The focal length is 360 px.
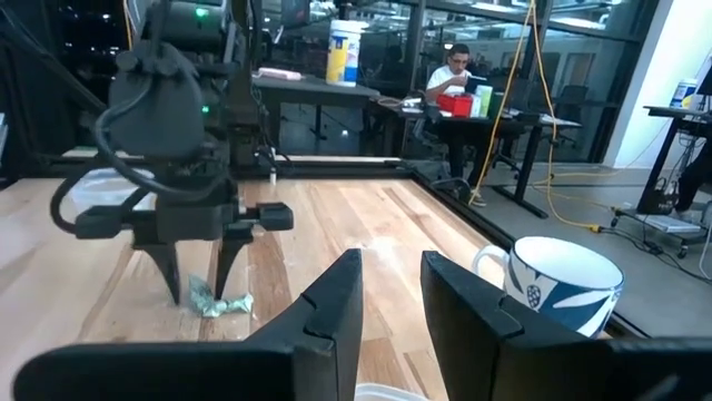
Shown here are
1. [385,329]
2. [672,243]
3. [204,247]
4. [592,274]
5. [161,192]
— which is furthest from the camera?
[672,243]

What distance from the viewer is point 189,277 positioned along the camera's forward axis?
388 mm

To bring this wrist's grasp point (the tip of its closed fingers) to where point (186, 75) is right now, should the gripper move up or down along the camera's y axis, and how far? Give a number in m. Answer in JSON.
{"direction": "up", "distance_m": 0.106}

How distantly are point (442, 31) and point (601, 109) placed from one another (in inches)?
87.48

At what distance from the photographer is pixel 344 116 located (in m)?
3.535

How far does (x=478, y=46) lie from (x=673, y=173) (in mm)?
2051

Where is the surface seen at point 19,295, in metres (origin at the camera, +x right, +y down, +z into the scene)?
(-0.327, 0.090, 0.343)

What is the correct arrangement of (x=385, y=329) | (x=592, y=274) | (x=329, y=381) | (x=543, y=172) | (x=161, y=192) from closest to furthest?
(x=329, y=381)
(x=161, y=192)
(x=592, y=274)
(x=385, y=329)
(x=543, y=172)

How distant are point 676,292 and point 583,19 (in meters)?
3.132

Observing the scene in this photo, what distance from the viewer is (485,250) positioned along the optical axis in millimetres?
335

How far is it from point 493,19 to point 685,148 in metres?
2.059

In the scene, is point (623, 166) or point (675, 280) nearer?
point (675, 280)

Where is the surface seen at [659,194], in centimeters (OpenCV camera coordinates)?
(249.8, -6.3, 300.0)

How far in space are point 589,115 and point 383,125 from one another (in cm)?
286.9

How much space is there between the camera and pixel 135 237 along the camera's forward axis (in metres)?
0.319

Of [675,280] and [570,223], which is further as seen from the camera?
[570,223]

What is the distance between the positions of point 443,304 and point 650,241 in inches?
140.92

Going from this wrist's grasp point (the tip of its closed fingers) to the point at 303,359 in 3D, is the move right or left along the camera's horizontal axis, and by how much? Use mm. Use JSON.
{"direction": "left", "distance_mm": 17}

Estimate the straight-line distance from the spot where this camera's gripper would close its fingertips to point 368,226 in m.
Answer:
0.461

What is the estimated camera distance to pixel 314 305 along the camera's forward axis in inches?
2.82

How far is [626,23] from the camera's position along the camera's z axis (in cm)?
398.8

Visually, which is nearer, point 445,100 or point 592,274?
point 592,274

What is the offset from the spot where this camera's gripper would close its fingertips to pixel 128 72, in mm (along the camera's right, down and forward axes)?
(-168, -106, 134)

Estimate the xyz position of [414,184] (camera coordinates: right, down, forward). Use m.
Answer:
(0.119, -0.039, 0.806)

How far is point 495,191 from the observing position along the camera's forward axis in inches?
140.82

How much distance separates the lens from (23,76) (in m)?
0.572

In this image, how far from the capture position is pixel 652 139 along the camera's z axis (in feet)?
13.773
